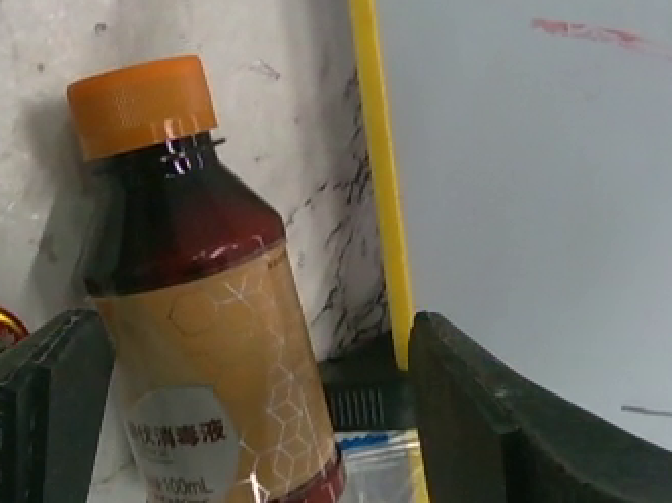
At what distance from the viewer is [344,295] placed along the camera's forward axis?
8.61 inches

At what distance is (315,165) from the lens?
0.211 meters

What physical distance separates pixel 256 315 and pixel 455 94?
0.231 ft

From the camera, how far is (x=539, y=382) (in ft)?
0.622

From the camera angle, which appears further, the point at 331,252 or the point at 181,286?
the point at 331,252

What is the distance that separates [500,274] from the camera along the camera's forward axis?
0.616ft

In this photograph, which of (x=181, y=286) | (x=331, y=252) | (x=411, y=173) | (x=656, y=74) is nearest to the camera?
(x=181, y=286)

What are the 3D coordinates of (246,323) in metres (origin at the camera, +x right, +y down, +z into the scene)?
(-0.017, 0.014, 0.153)

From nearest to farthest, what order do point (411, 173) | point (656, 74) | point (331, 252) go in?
point (656, 74), point (411, 173), point (331, 252)

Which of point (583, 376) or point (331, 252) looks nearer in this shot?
point (583, 376)

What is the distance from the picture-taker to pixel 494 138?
18.2cm

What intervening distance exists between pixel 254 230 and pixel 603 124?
3.13 inches

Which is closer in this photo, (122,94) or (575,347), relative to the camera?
(122,94)

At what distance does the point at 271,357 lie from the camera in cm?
15.7

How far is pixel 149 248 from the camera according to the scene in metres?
0.148

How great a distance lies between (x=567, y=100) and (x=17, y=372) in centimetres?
12.6

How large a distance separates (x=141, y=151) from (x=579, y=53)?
0.313ft

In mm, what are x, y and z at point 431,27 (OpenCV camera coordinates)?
(22, -51, 182)

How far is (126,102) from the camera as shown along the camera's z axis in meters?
0.148

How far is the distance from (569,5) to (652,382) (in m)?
0.085

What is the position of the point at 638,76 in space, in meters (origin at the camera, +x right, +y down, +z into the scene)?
(0.064, -0.037, 0.170)

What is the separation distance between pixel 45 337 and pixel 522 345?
4.34 inches

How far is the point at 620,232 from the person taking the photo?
0.177m
